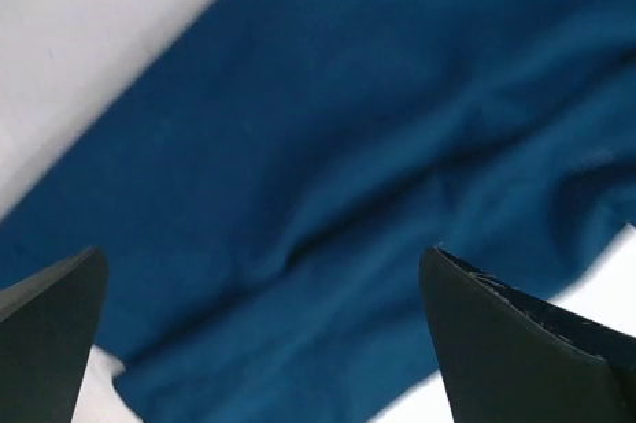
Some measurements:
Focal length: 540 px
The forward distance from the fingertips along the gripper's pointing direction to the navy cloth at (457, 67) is 7.9 centimeters.
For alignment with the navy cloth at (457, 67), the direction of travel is right.
